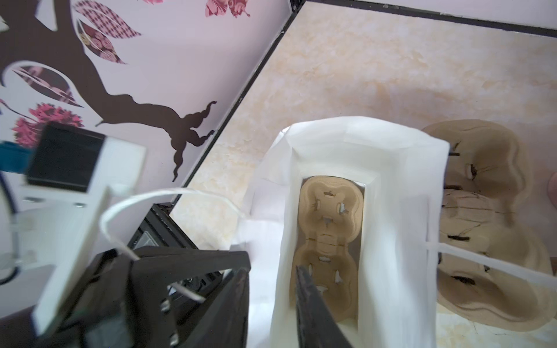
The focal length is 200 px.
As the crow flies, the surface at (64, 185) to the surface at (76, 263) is four centimetres.
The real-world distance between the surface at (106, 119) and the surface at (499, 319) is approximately sixty-three centimetres.
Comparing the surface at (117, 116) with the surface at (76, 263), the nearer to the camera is the surface at (76, 263).
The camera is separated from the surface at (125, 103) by thirty-nine centimetres.
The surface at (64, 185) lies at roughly nine centimetres from the camera.
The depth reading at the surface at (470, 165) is twenty-seven centimetres.
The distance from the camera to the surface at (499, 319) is twenty centimetres.
